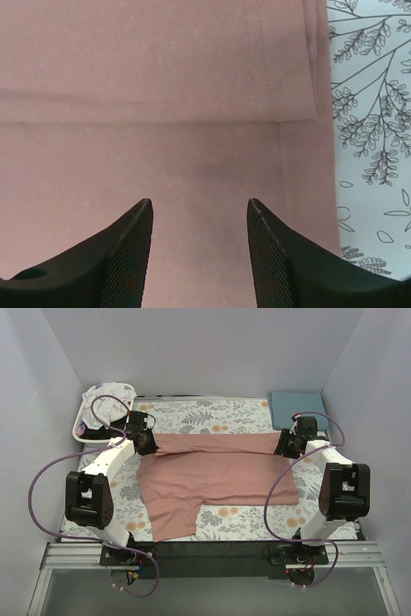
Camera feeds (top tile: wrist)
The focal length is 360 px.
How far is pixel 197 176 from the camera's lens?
0.661 feet

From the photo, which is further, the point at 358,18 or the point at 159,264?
the point at 159,264

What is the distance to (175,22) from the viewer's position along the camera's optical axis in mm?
183

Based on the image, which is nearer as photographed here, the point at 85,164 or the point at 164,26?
the point at 164,26

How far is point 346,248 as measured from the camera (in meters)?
0.190

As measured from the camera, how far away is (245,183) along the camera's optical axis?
19.5 cm

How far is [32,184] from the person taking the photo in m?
0.233

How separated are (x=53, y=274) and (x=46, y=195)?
0.175 m

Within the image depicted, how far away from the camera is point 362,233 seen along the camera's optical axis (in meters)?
0.185

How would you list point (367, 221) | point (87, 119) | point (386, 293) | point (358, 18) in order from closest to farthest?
point (386, 293)
point (358, 18)
point (367, 221)
point (87, 119)

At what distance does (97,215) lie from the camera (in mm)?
226

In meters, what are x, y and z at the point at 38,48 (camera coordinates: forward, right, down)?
(0.207, -0.096, -0.060)

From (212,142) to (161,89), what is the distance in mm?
39

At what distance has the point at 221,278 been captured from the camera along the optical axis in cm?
21.4

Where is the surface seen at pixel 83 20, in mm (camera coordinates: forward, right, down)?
(196, -66, -72)

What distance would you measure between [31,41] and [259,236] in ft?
0.571

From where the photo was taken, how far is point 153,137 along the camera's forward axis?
0.664ft

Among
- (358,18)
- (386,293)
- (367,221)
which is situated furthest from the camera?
(367,221)

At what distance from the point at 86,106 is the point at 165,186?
0.211ft

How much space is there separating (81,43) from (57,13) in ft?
0.068

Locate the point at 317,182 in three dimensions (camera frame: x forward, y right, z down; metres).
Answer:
(0.185, 0.057, 0.015)

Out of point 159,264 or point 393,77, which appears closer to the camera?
point 393,77

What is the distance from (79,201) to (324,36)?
0.169m
